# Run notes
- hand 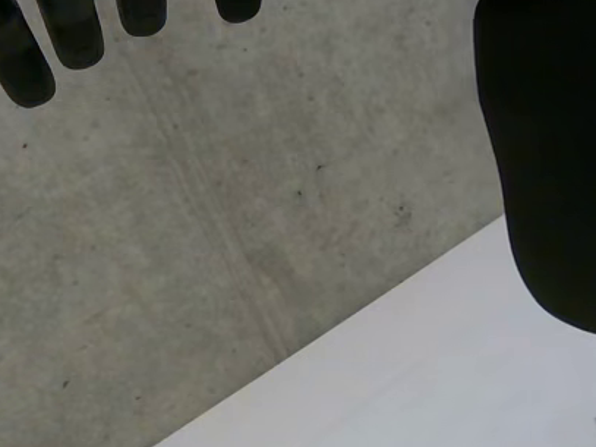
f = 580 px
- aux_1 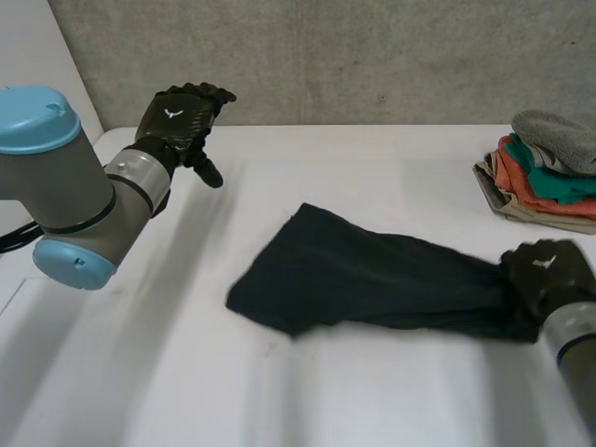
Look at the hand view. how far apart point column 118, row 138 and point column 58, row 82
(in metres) About 0.077 metres, straight-line.
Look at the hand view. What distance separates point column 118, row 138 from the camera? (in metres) Looks like 0.557 metres.
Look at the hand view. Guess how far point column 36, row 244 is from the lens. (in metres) The camera is 0.520 metres from point column 36, row 244.
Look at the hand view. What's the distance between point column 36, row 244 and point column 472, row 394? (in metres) About 0.397 metres apart.
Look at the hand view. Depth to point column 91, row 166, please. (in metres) Looks like 0.545 metres.
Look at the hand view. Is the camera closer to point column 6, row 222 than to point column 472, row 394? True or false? false
